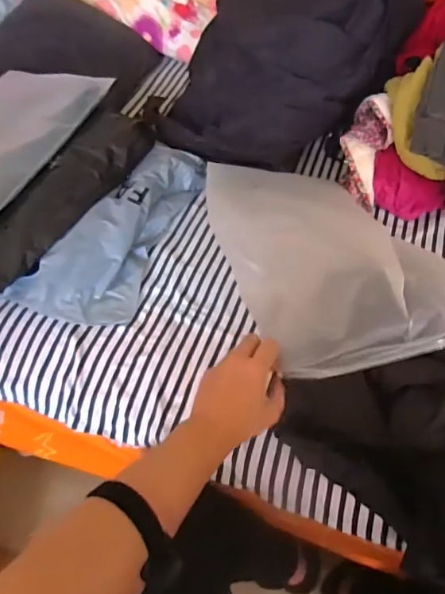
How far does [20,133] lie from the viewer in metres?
0.829

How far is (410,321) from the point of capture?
47.7 centimetres

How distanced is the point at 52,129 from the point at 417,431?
2.514ft

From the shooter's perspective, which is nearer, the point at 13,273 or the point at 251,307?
the point at 251,307

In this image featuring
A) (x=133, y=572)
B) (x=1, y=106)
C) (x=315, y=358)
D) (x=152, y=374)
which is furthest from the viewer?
(x=1, y=106)

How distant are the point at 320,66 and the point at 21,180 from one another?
55.3 cm

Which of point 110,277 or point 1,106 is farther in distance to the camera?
point 1,106

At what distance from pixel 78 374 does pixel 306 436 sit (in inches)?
14.17

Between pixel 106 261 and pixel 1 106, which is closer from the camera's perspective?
pixel 106 261

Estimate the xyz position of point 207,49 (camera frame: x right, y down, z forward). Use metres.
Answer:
(-0.030, -0.519, 0.918)

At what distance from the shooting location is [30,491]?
1076mm

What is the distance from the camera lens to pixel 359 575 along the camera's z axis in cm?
86.8

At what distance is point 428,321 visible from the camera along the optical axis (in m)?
0.477

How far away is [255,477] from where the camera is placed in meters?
0.647

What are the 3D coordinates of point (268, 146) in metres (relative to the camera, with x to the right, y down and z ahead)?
(0.095, -0.310, 0.903)

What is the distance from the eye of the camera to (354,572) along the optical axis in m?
0.879

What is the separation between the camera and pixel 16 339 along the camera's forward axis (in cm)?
77.1

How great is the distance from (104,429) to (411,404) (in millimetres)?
440

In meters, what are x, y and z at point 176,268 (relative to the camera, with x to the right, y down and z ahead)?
(-0.079, -0.055, 0.839)

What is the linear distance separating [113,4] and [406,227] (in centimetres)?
98.5

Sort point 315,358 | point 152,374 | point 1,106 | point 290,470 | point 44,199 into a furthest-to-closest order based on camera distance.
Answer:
point 1,106 → point 44,199 → point 152,374 → point 290,470 → point 315,358

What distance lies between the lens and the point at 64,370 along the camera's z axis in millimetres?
744

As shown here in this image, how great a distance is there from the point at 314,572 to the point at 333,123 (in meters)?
0.893
